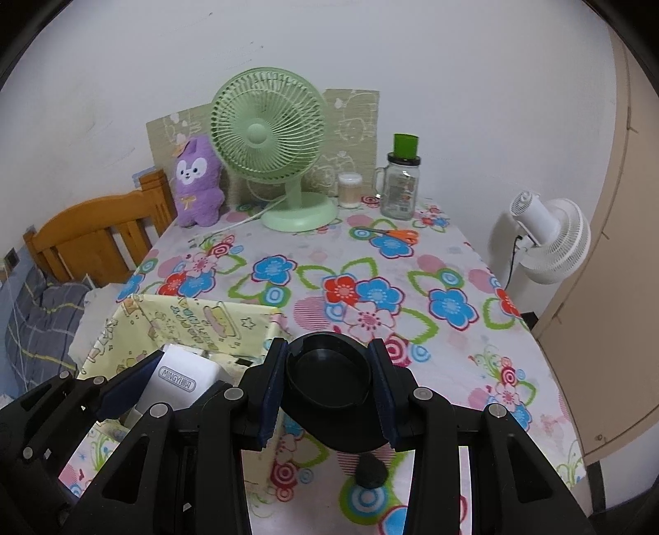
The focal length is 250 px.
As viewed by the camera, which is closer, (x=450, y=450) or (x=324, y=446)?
(x=450, y=450)

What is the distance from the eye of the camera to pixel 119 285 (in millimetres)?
493

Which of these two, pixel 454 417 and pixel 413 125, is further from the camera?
pixel 413 125

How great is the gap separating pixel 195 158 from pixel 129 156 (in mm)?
264

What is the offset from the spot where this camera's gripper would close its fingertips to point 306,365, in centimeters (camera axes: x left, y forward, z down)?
(1.1, -1.2, 0.4)

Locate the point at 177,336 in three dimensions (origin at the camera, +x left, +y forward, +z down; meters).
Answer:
(0.179, 0.260, 0.065)

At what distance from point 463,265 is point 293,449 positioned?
1.308 feet

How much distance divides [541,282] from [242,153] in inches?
32.63

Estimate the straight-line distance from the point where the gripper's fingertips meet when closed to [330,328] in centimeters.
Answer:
19.2

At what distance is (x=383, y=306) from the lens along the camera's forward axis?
346mm

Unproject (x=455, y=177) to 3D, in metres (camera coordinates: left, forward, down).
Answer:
(-0.362, 0.609, -0.295)

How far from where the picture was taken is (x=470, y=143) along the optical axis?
21.10 inches

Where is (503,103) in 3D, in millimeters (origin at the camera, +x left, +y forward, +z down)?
(-485, 438, -493)

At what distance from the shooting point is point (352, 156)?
574 mm

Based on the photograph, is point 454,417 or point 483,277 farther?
point 483,277

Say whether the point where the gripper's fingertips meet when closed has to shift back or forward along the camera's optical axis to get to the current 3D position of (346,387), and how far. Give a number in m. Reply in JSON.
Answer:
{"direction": "back", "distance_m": 0.019}

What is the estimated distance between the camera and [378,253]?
1.452 feet

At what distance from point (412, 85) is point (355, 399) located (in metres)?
0.650

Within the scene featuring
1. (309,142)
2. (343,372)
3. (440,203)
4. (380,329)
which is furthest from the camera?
(440,203)

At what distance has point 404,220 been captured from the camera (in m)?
0.533

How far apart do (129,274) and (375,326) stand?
2.876 ft

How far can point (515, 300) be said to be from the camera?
99.1cm

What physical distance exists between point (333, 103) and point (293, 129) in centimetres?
24.1

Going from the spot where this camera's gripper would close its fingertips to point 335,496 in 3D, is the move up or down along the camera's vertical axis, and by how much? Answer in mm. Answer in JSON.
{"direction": "down", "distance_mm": 159}

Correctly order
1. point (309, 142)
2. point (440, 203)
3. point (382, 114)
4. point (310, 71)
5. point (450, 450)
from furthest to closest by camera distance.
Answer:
point (440, 203)
point (382, 114)
point (310, 71)
point (309, 142)
point (450, 450)

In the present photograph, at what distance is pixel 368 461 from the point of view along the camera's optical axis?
193mm

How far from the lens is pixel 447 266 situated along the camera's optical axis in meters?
0.413
